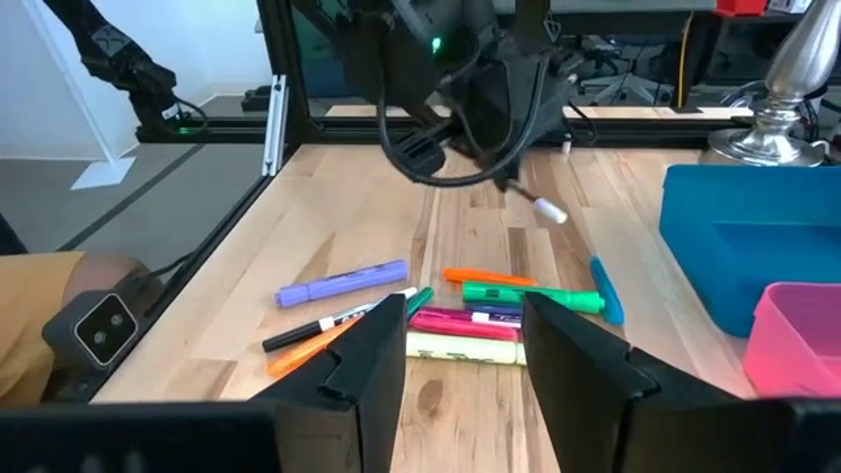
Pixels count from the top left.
the red pen at x=430, y=323 depth along approach from fingertips (cm): 21
the purple marker at x=384, y=273 offset from fingertips along pointing direction (cm): 27
finger alignment to the pink tray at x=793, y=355 (cm; positive means right and up): +21, -11
left or right from the jaws to the purple marker at x=384, y=273: left
the red pen at x=430, y=323 lateral offset relative to the gripper (cm; use signs: + is right): -1
